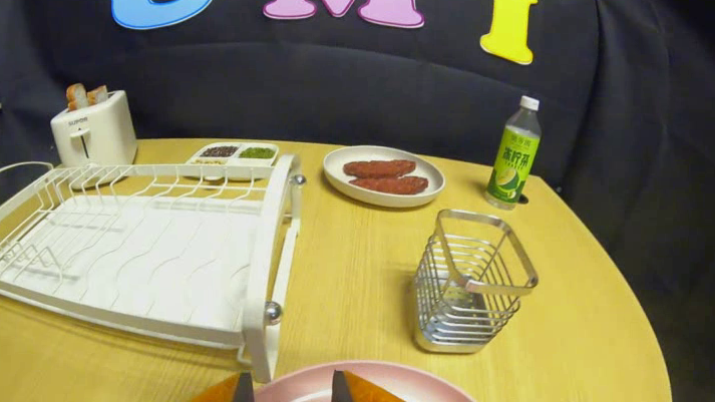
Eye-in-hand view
Could you estimate how far the green bottle seen at (513, 155) is from the camera? Give it in centimeters. Just the number. -> 49.2
Compute the depth of the wooden table seen at (67, 374) in camera coordinates. Give it in centimeters. Just the number. -> 16.0
Camera-to-white toaster seen at (93, 129) range? Give it in centimeters. Just the number. -> 39.6
What is the direct line distance between the small divided dish seen at (236, 157) and the white dish rack seen at (127, 249)? Give it in centimeters. Just the number. -> 28.6
When you look at this picture and think about how far things are from the camera, which would you say is nearer, the pink plate seen at (438, 399) or the white dish rack seen at (127, 249)? -> pink plate
The small divided dish seen at (236, 157) — depth? Give it in centimeters. Just the number. -> 55.7
